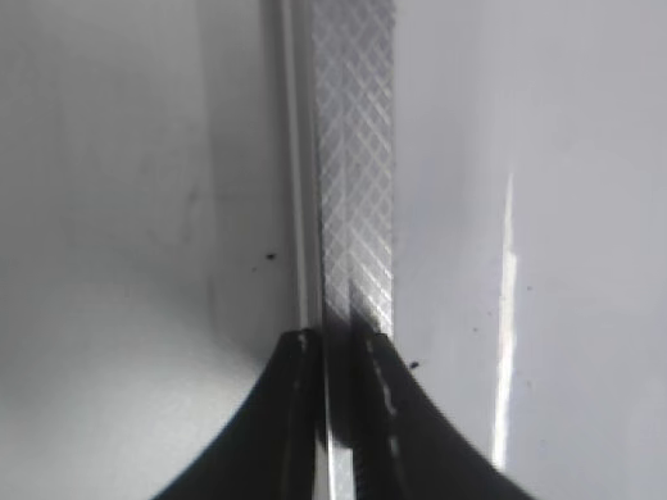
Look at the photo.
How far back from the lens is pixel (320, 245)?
10.4 centimeters
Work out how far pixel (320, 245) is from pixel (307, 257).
0.6 centimeters
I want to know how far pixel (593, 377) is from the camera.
14.2 centimeters
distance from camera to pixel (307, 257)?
10.9 centimeters
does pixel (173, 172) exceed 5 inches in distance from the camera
no
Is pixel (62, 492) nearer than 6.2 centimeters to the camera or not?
no
